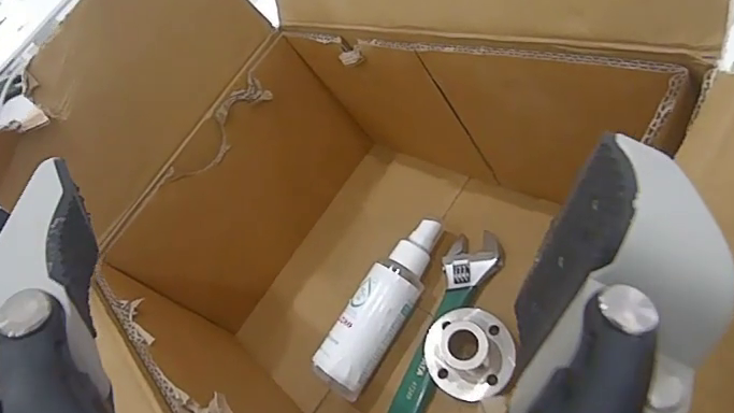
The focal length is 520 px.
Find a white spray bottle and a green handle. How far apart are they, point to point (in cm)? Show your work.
White spray bottle: at (379, 309), depth ≈ 34.9 cm
Green handle: at (413, 396), depth ≈ 31.9 cm
Gap in the image plane ≈ 4.9 cm
Depth gap = 34.9 - 31.9 = 3.0 cm
Distance = √(gap in the image plane² + depth gap²) = √(4.9² + 3.0²) = 5.7 cm
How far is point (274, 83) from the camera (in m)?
0.41
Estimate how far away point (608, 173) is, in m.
0.09
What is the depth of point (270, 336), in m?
0.43
